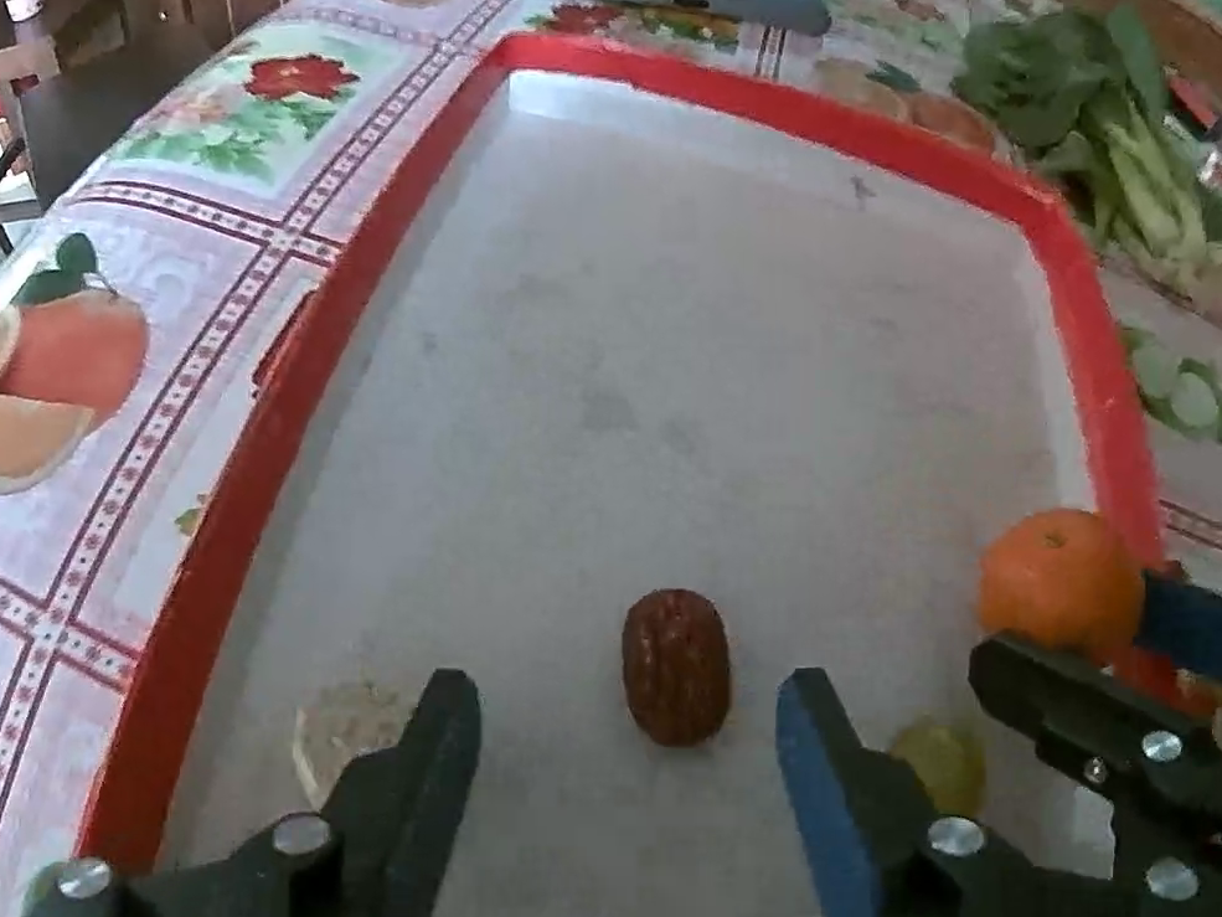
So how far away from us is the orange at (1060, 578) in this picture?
0.128 meters

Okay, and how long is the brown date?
0.029 meters

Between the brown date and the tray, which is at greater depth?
The tray

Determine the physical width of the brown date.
0.020 meters

